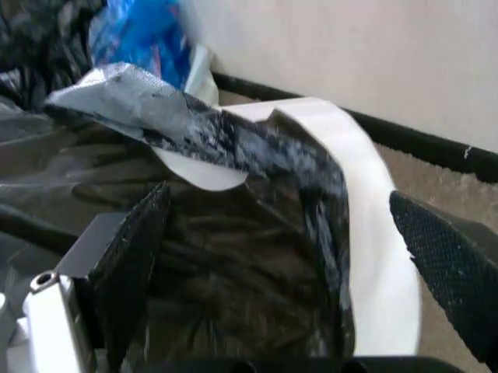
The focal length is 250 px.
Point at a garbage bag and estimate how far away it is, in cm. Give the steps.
Location: (138, 33)
Opposite edges: (89, 44), (188, 44)
Span in the image = 188 − 89 = 99 px
True span ≈ 26.9 cm
Depth = focal length × true span / span in the image = 250 × 26.9 / 99 = 67.9 cm
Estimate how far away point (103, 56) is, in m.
0.66
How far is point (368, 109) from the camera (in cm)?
51.8
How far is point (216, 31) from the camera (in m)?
0.70
